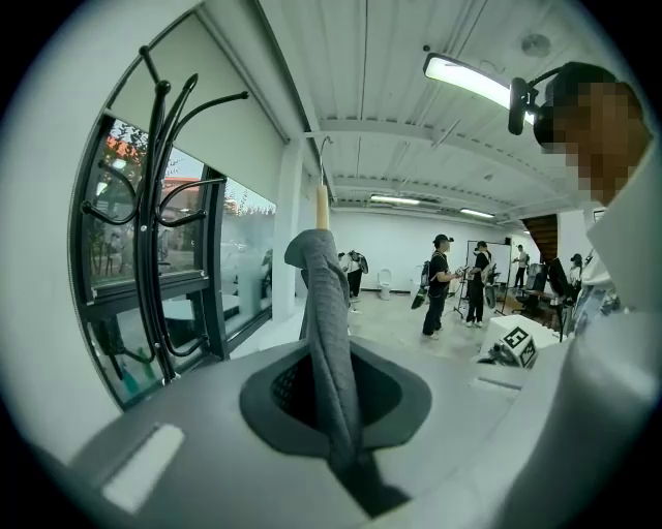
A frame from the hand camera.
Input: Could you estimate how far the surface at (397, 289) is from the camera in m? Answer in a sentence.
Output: I'd say 4.34 m.
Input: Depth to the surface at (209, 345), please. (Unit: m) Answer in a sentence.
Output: It's 0.91 m away.
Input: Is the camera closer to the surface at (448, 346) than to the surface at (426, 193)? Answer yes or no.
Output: Yes.
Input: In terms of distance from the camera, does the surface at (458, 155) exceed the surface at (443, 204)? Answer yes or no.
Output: No.
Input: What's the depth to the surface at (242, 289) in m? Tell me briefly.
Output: Close to 1.31 m.
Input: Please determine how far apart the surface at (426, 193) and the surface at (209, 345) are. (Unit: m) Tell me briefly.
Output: About 4.18 m.
